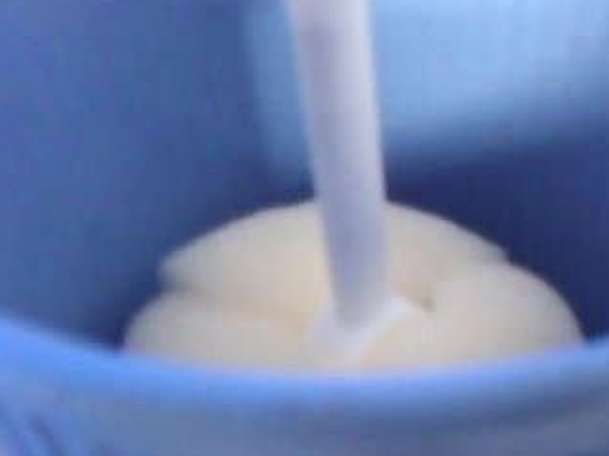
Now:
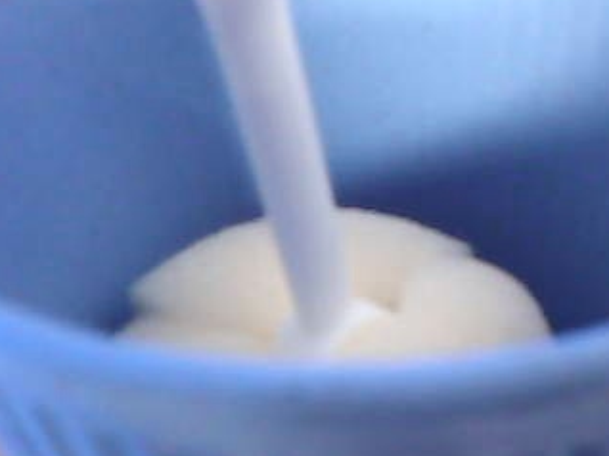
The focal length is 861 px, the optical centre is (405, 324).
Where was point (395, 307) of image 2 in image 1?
[430, 306]
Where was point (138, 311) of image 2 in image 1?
[166, 287]
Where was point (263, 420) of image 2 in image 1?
moved
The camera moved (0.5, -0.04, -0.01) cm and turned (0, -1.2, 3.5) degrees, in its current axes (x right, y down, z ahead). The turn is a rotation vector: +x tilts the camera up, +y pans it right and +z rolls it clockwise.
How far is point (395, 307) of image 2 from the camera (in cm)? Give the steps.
Match in image 1: (430, 306)
Lens distortion: small
Corrected for the turn = (430, 306) rotated by (0, 1.2, -3.5) degrees = (447, 304)
Shift in x = 447 − 395 = 52 px
Pixels from centre = 447 − 405 = 42 px
Depth = (focal length × move right − pixels from centre × move ahead) ÷ shift = (861 × 0.5 − 42 × (-0.01)) ÷ 52 = (430.5 − (-0.42)) ÷ 52 = 430.92 ÷ 52 = 8.3 cm
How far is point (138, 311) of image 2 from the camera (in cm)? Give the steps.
Match in image 1: (166, 287)
Lens distortion: small
Corrected for the turn = (166, 287) rotated by (0, 1.2, -3.5) degrees = (184, 301)
Shift in x = 184 − 138 = 46 px
Pixels from centre = 184 − 405 = -221 px
Depth = (focal length × move right − pixels from centre × move ahead) ÷ shift = (861 × 0.5 − (-221) × (-0.01)) ÷ 46 = (430.5 − 2.21) ÷ 46 = 428.29 ÷ 46 = 9.3 cm
